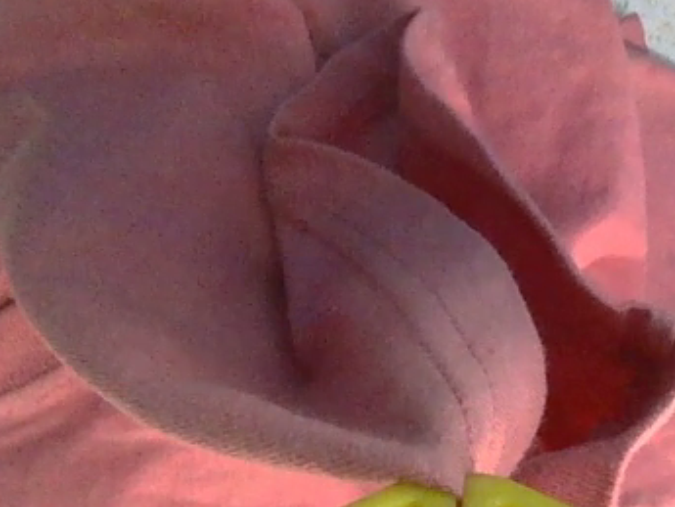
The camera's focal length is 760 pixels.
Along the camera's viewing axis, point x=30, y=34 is 180 millimetres out.
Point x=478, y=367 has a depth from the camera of 117 millimetres.
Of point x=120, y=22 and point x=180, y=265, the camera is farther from point x=120, y=22.
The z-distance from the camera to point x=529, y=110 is 215 millimetres.
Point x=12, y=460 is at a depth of 195 millimetres.
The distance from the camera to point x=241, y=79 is 196 millimetres.
